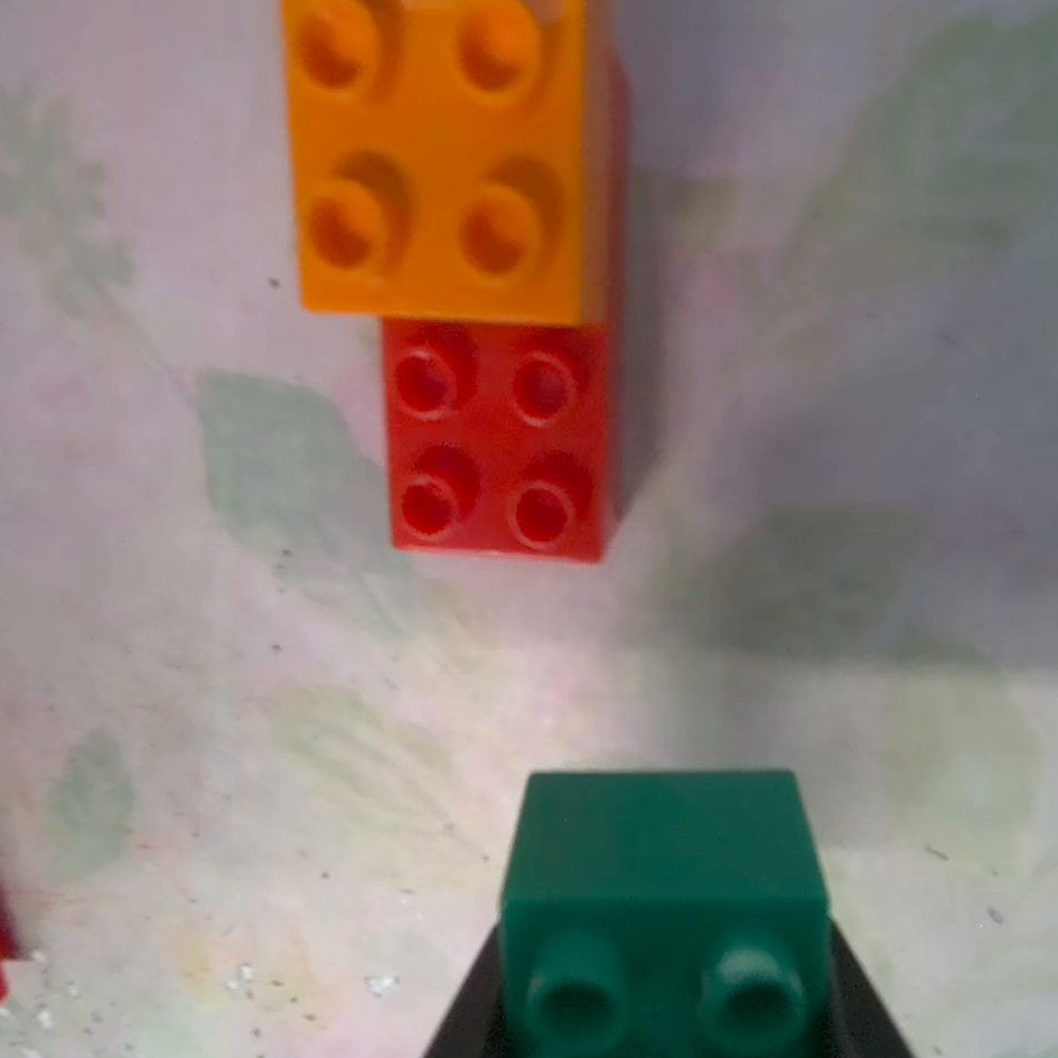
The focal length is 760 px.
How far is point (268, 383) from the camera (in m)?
0.129
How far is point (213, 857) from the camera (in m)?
0.154
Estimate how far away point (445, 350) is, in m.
0.100
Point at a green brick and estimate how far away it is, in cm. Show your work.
Pixel: (667, 895)
Endpoints: (503, 967), (827, 967)
Apparent size = 827 - 503 = 324 px
Physical size ~ 3.2 cm
Distance = focal length * physical size / apparent size = 760 * 3.2 / 324 = 7.5 cm
